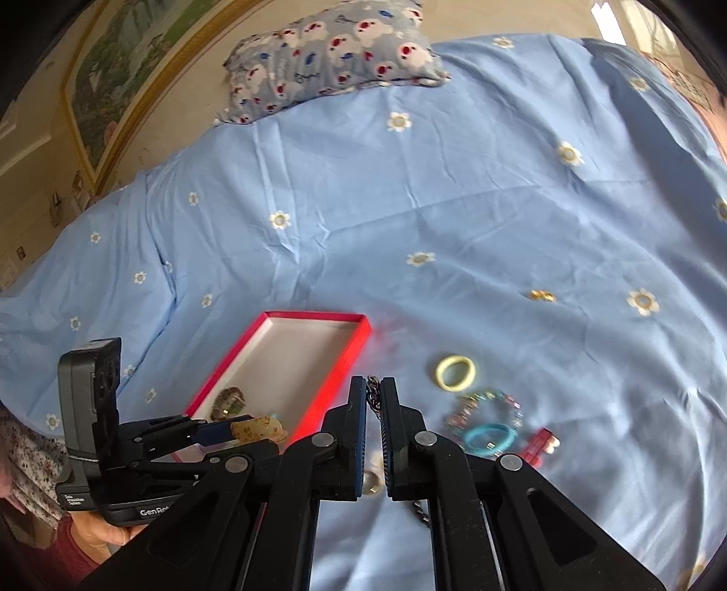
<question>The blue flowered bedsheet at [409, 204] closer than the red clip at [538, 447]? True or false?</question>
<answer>false</answer>
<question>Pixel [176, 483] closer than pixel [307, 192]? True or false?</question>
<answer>true</answer>
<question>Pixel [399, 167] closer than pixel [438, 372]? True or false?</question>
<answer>false</answer>
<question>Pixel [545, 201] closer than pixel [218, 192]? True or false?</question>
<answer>true</answer>
